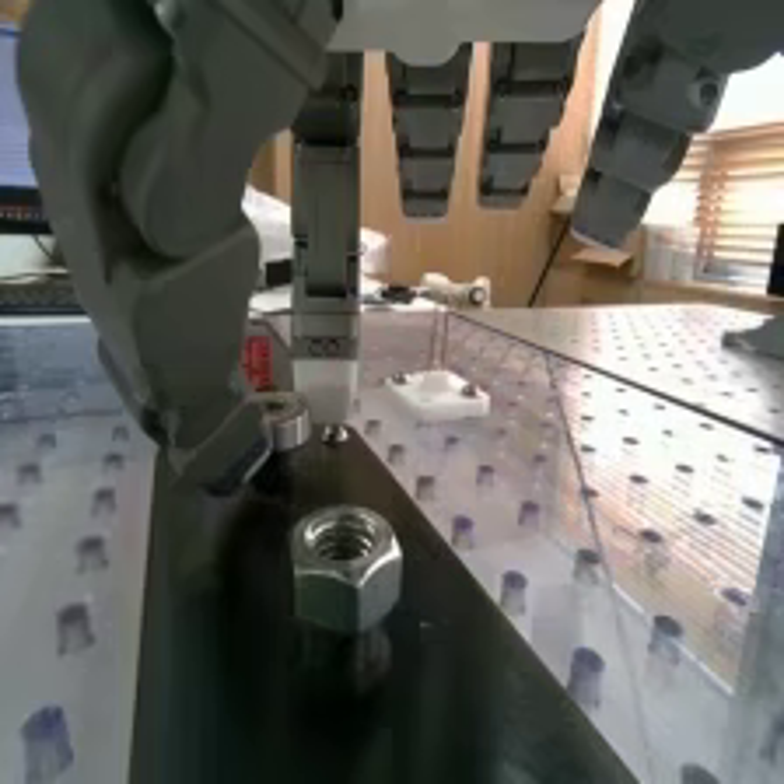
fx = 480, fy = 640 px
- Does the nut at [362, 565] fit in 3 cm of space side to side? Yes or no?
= yes
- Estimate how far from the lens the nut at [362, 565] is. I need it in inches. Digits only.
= 3.0
